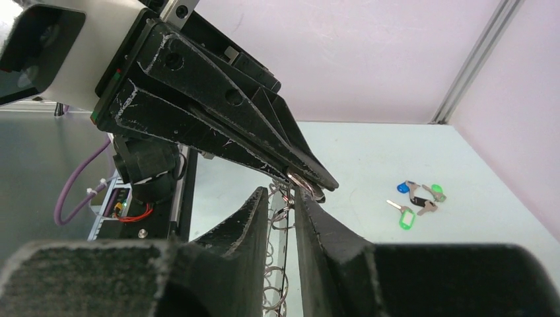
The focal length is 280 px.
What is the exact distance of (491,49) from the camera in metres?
0.70

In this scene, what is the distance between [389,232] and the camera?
522 mm

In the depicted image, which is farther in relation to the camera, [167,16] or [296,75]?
[296,75]

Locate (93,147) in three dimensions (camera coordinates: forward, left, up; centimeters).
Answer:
(58.9, 39.5, 2.5)

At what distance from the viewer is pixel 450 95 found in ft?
2.66

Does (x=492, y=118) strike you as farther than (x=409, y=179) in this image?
Yes

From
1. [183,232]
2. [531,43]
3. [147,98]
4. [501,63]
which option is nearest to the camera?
[147,98]

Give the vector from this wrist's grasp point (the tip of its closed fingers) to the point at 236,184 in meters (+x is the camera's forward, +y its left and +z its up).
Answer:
(0.413, 0.090, -0.032)

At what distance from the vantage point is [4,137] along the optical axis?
0.58 meters

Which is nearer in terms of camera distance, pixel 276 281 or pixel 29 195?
pixel 276 281

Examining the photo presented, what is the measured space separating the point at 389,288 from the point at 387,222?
0.55 metres

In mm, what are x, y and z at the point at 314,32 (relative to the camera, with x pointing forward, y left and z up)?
(658, -75, 295)

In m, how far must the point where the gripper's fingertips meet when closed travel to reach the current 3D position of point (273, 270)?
0.32

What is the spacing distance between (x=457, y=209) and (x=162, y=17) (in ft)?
2.09

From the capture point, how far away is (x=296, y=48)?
67.9 centimetres

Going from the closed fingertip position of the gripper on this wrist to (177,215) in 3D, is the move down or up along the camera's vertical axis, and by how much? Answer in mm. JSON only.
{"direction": "down", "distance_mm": 80}

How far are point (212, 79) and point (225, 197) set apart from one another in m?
0.42

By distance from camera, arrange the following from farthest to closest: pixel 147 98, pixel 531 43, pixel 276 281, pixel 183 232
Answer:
pixel 531 43 > pixel 183 232 > pixel 276 281 > pixel 147 98

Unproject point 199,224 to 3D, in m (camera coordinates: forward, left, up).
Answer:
(0.488, 0.142, -0.112)

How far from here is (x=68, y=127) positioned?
2.043 feet

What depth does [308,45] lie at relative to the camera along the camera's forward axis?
2.223 ft

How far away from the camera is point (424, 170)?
0.66m

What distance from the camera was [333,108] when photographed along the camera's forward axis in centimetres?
81.1

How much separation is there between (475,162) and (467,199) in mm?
147

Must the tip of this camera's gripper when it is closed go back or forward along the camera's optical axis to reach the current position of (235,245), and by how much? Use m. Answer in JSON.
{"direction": "back", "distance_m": 0.076}

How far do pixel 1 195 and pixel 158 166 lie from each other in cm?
30.5

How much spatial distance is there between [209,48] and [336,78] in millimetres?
625
